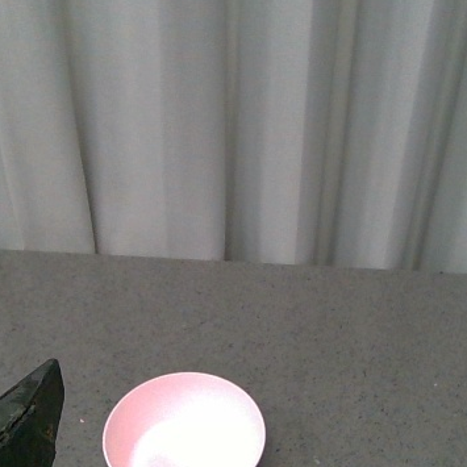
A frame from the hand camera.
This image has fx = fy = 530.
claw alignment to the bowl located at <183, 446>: 4.3 cm left / 28.5 cm down
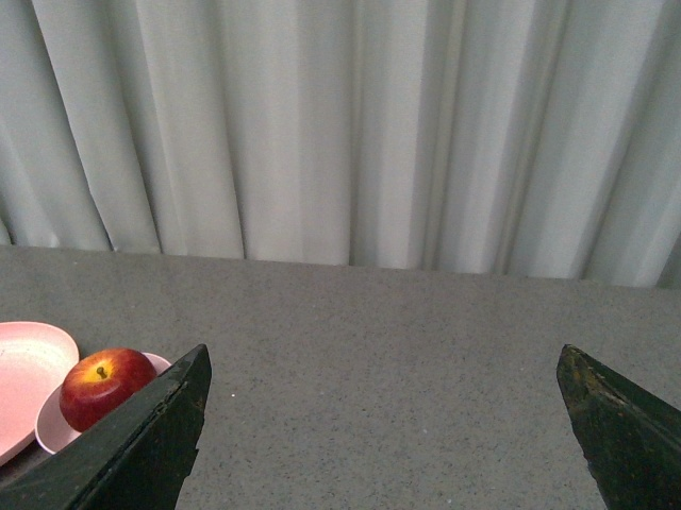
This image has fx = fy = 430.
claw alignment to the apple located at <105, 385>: 20.2 cm left / 19.3 cm down
